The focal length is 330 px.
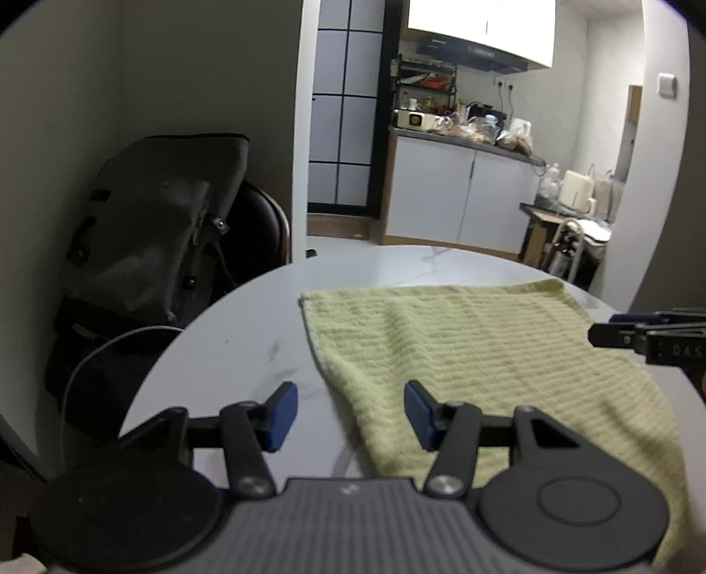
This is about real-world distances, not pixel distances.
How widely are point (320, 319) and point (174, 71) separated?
2.346 ft

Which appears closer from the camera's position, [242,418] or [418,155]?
[242,418]

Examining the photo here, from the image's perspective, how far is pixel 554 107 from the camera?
1.78 metres

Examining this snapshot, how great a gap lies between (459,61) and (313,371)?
239.2cm

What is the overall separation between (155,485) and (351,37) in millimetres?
2569

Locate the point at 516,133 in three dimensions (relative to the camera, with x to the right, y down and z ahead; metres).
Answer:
(1.066, -1.145, 1.659)

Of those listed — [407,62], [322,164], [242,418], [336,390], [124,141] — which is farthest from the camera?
[322,164]

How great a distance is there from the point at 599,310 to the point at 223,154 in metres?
0.68

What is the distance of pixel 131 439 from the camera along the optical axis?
72 mm

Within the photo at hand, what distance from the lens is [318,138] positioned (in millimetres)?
2163

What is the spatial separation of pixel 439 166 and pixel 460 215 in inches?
13.86

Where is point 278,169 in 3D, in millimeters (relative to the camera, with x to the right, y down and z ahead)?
(-161, -323, 676)

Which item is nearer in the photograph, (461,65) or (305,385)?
(305,385)

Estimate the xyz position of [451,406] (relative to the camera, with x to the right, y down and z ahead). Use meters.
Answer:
(0.034, 0.032, 0.103)

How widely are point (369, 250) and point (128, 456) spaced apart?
0.37m

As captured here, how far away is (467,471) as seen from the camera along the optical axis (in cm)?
6.4

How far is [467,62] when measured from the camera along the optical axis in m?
1.63

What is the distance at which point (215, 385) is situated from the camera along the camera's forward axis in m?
0.21

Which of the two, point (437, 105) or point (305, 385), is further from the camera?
point (437, 105)

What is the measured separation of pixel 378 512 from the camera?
0.169ft

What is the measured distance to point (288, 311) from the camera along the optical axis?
0.28 meters

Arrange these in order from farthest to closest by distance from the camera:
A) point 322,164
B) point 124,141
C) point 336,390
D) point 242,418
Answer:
point 322,164
point 124,141
point 336,390
point 242,418

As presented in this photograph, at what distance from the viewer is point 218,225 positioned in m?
0.53
